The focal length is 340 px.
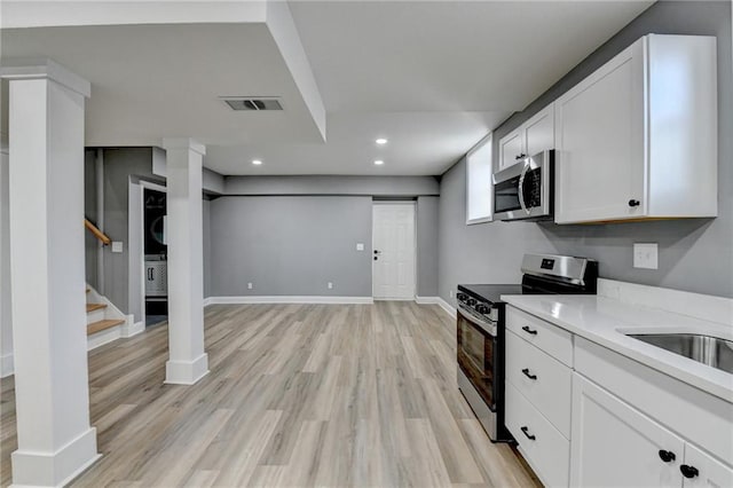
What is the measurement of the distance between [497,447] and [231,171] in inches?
222

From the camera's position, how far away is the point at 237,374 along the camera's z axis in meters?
3.18

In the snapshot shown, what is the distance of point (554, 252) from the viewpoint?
8.47 ft

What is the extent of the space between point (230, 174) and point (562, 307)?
6.01m

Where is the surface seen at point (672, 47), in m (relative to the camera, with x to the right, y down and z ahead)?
(1.24, -0.80, 1.39)

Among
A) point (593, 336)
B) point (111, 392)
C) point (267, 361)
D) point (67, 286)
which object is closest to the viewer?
point (593, 336)

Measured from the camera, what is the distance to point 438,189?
21.3ft

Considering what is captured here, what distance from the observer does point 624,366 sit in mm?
1134

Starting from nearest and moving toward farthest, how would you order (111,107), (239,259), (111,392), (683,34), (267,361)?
(683,34) < (111,107) < (111,392) < (267,361) < (239,259)

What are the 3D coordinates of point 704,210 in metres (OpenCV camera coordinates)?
(1.38, -0.14, 1.39)

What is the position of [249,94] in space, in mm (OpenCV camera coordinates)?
(-707, -900, 2059)

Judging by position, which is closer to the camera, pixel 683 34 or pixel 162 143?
pixel 683 34

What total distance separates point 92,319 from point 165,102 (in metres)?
3.38

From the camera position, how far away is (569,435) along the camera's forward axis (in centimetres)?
143

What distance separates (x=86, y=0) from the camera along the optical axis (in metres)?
1.39

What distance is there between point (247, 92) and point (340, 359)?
2.66 m

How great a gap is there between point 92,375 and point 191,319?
113 centimetres

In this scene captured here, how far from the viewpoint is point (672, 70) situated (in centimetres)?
139

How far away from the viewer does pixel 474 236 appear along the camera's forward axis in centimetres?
453

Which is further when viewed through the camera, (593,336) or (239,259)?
(239,259)

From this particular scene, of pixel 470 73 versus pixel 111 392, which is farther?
pixel 111 392

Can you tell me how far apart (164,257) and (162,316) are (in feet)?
3.79

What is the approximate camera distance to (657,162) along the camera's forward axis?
1.40 meters
